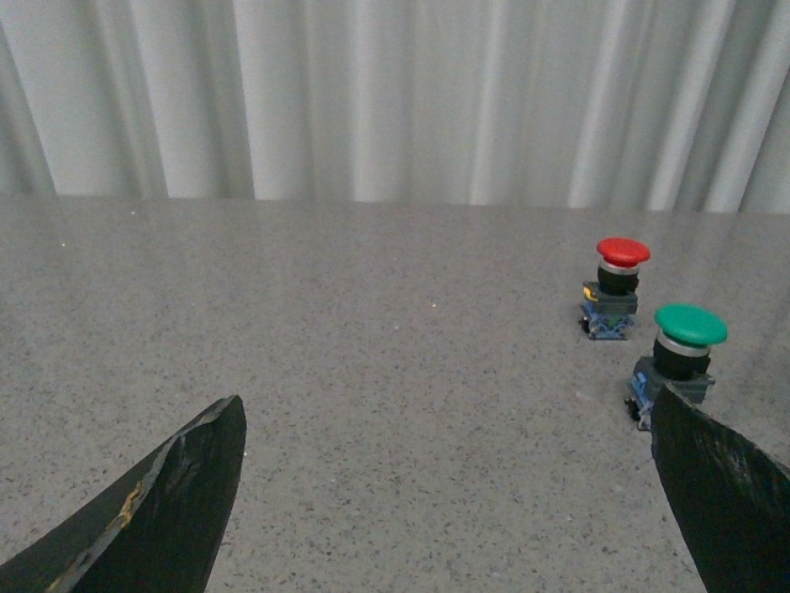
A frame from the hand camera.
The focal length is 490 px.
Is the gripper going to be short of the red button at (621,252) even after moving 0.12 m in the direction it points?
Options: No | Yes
Yes
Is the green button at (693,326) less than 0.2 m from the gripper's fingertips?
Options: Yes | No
No
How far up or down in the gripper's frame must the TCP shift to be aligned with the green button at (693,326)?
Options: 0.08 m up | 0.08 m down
0.08 m down
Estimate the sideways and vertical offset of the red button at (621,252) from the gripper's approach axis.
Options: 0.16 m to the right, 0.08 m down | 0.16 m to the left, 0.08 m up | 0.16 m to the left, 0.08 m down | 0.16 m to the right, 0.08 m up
0.16 m to the right, 0.08 m down
